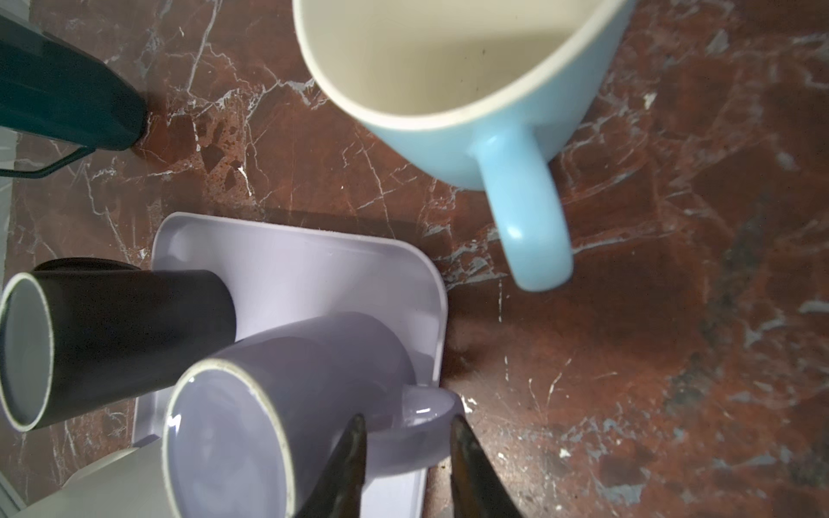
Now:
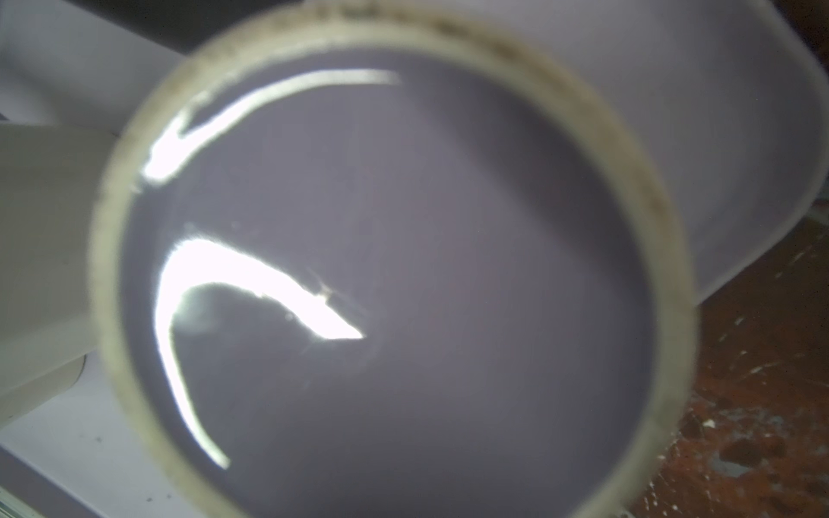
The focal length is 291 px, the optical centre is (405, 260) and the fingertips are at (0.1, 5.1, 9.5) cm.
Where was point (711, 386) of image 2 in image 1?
[534, 418]
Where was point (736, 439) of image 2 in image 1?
[598, 458]
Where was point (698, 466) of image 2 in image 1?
[596, 503]
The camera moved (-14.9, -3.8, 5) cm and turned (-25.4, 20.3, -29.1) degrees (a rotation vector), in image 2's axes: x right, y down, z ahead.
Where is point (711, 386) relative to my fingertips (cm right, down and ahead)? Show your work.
Same point in image 1: (534, 418)
Lens distortion: small
With the camera's turn undone = (534, 418) rotated by (25.4, -20.3, 29.1) degrees = (371, 286)
Disparity in x = 371 − 711 = -340 px
Pixels from centre = 371 − 405 = -34 px
Depth = (focal length × move right − pixels from centre × move ahead) ÷ disparity = (291 × (-14.9) − (-34) × 5) ÷ (-340) = (-4335.9 − (-170)) ÷ (-340) = -4165.9 ÷ (-340) = 12.3 cm
Right of the camera ≈ 13.0 cm
Down from the camera ≈ 5.0 cm
Offset = (right, down, depth) − fingertips = (13.0, 5.0, 12.3) − (0.1, 5.1, 9.5) = (12.9, -0.1, 2.8) cm
Between the fingers? no
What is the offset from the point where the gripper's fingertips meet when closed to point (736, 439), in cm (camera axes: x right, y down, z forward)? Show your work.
Same point in image 1: (598, 458)
Lens distortion: small
With the camera's turn undone = (598, 458) rotated by (25.4, -20.3, 29.1) degrees = (397, 325)
Disparity in x = 397 − 736 = -339 px
Pixels from centre = 397 − 405 = -8 px
Depth = (focal length × move right − pixels from centre × move ahead) ÷ disparity = (291 × (-14.9) − (-8) × 5) ÷ (-339) = (-4335.9 − (-40)) ÷ (-339) = -4295.9 ÷ (-339) = 12.7 cm
Right of the camera ≈ 14.5 cm
Down from the camera ≈ 7.3 cm
Offset = (right, down, depth) − fingertips = (14.5, 7.3, 12.7) − (0.1, 5.1, 9.5) = (14.4, 2.2, 3.2) cm
Between the fingers? no
